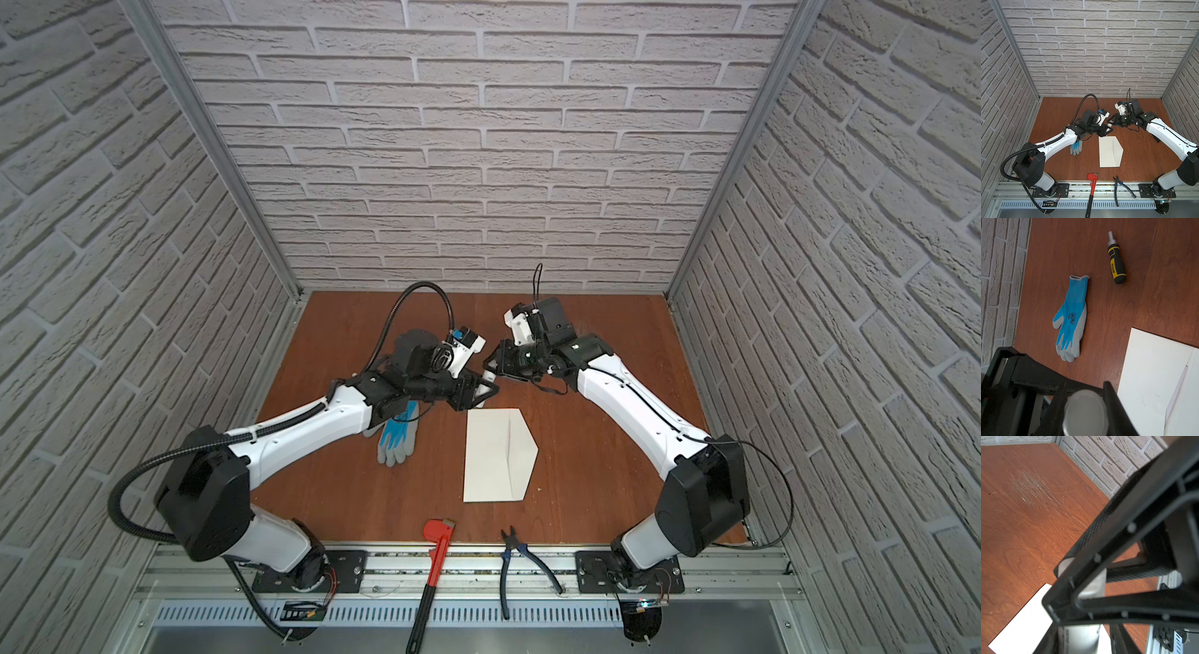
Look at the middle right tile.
**Question:** What left-right shift would put the TCP in line with the cream-white paper envelope near <1152, 371> in mm? No need to be exact. Number only. Positive means left.
**Answer:** -129

**Question:** how far forward along the approach axis is the cream-white paper envelope near <1152, 371> relative to the finger tips
Give it in mm. No need to be exact. Number only.
**Answer:** 121

